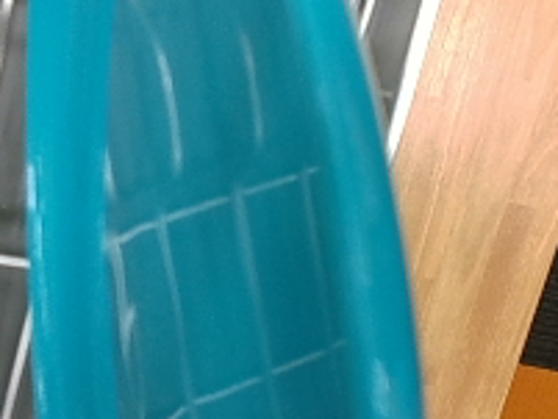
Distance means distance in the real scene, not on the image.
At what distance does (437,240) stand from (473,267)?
0.088 feet

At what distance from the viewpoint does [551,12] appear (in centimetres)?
39.7

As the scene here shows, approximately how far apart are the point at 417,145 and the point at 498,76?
52mm

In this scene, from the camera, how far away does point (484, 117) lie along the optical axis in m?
0.399

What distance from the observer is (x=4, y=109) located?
30.3 cm

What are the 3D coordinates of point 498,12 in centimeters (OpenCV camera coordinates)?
(10.1, -9.1, 38.8)

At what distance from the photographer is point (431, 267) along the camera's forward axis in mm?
409

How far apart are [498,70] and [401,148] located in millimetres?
60

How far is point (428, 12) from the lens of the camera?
0.819 feet

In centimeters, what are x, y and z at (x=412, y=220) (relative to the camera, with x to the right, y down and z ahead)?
(6.3, 0.5, 39.9)

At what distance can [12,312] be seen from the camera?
31.8cm

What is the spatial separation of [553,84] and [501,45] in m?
0.036

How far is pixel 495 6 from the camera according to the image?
0.387m

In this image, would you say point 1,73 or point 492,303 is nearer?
point 1,73

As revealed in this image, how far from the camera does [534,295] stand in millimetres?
433

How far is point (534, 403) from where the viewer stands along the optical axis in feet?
4.555

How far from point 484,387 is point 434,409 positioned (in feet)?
0.097

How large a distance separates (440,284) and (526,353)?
101.7cm

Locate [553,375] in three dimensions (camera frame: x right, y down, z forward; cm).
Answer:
(45.4, 27.6, 138.8)
